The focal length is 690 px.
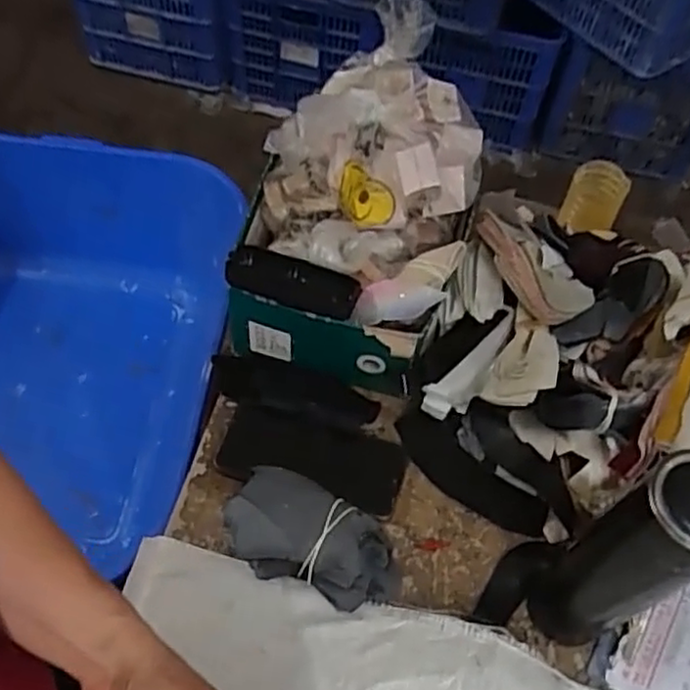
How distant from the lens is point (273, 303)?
0.595m

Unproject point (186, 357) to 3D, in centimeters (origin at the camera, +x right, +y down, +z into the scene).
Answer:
(-21.4, 2.4, 92.8)

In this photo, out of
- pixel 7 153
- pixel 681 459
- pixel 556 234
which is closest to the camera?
pixel 681 459

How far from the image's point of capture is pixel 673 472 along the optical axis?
38.7cm

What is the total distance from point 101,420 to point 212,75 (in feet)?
4.236

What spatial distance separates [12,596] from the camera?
1.061 feet

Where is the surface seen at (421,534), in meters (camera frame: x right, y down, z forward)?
(0.066, 0.167, 0.578)

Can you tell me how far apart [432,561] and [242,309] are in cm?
27.6

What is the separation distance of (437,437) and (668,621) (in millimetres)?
245

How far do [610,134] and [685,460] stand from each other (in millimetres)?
1770

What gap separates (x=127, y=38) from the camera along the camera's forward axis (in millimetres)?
1925

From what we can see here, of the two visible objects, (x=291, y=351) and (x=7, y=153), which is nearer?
(x=291, y=351)

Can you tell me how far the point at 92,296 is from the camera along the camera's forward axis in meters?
1.027

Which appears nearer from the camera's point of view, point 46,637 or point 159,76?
point 46,637

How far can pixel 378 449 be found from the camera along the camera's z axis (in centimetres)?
61.9

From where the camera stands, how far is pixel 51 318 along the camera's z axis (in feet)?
3.288

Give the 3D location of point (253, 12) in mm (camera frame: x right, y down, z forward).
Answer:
(-219, -763, 1786)

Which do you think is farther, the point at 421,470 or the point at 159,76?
the point at 159,76

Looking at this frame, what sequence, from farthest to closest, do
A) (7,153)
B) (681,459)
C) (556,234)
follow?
(7,153)
(556,234)
(681,459)

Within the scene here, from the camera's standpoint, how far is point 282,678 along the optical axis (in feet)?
1.634

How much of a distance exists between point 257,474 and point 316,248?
20.5 centimetres

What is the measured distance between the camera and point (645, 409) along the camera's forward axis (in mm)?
581

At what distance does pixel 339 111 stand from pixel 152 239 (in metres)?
0.447
